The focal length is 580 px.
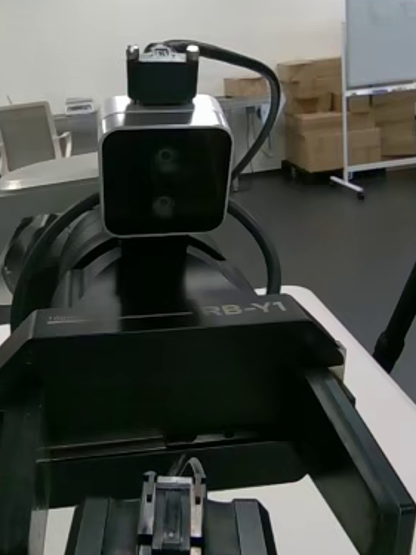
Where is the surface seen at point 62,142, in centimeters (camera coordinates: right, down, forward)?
(-112.1, -104.3, 438.8)

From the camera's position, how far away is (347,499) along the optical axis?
0.16 metres

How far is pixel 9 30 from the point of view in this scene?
14.501 feet

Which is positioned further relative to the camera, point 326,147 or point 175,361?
point 326,147

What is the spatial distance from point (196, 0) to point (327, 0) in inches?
44.52

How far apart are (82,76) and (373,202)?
252.2 centimetres

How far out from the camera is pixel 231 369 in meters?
0.19

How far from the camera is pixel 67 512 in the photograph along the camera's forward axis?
2.024 feet

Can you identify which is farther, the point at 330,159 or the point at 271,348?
the point at 330,159

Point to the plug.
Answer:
(172, 521)

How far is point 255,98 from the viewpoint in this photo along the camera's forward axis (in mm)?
4807

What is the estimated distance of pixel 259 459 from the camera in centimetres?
20.1

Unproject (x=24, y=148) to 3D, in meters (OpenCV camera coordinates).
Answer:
(-1.294, -0.909, 3.989)

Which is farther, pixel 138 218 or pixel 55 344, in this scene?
pixel 138 218

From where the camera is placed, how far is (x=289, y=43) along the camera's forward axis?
4853 mm

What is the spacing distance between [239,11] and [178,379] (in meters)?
5.05

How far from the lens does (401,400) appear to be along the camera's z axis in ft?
2.54

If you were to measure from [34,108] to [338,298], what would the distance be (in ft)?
8.13
